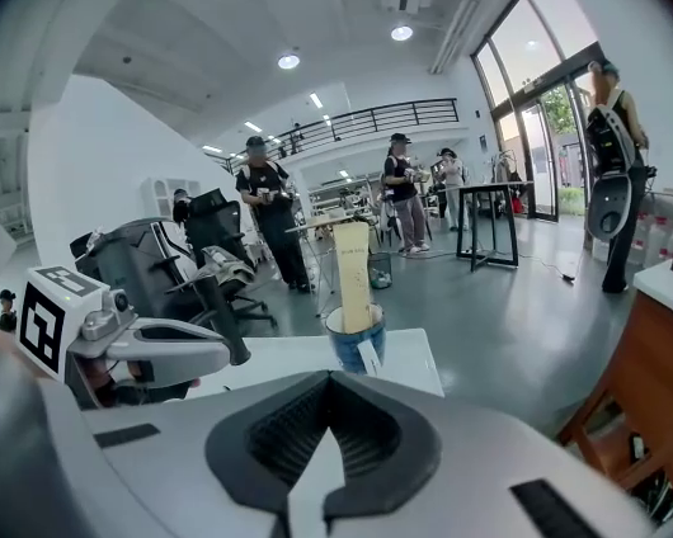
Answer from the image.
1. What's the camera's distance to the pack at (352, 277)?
About 0.25 m.
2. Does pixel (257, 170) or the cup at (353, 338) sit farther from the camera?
Pixel (257, 170).
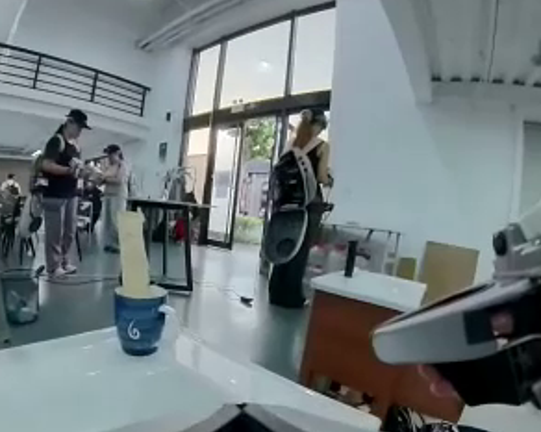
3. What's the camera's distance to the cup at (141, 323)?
About 0.33 m.
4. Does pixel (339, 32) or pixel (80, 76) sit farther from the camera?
Pixel (80, 76).
